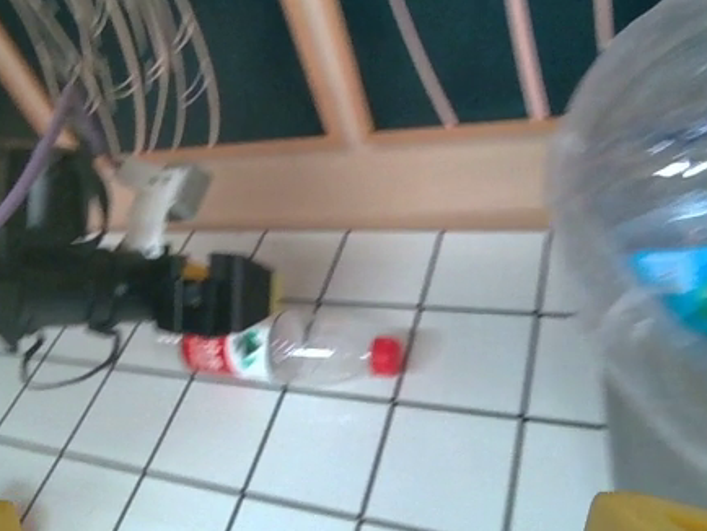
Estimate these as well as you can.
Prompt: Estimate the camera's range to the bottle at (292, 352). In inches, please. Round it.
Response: 22 in

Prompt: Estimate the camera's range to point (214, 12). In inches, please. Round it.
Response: 22 in

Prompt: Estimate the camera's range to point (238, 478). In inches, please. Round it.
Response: 20 in

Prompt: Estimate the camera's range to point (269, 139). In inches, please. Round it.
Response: 25 in

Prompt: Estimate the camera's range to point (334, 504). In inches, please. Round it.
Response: 19 in

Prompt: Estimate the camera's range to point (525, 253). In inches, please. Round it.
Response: 24 in

